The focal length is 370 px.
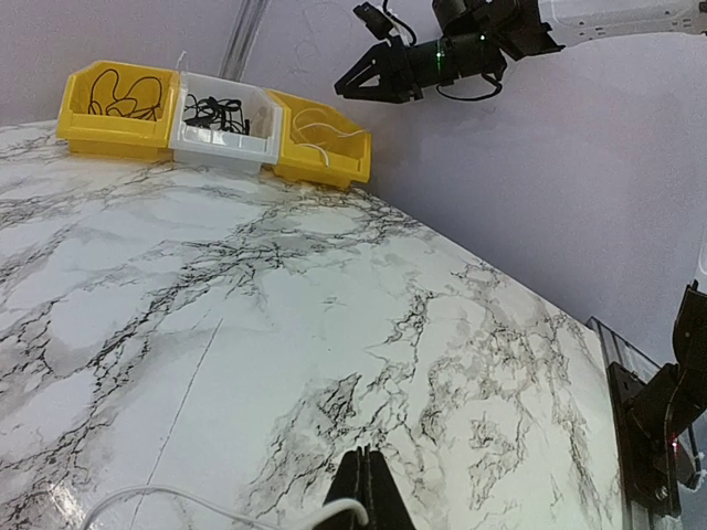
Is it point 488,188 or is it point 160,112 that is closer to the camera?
point 160,112

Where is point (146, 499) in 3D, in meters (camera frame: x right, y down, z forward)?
(-0.082, 0.087, 0.109)

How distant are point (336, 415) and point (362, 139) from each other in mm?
365

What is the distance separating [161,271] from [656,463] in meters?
0.41

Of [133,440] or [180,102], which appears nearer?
[133,440]

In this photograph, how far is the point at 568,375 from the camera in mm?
300

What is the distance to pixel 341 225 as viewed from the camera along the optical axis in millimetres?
377

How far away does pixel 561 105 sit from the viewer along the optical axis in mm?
399

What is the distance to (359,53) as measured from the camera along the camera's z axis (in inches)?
19.73

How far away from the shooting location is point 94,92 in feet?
1.09

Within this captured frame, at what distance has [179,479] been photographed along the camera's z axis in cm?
12.2

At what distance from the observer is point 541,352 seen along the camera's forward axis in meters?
0.32

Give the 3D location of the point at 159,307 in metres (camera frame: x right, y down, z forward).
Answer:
(-0.116, 0.020, 0.193)

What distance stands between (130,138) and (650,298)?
66.1 centimetres

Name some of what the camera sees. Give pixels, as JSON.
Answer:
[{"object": "white wire", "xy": [343, 506]}]

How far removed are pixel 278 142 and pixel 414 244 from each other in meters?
0.19

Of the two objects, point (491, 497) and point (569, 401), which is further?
point (569, 401)

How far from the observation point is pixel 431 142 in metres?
0.50
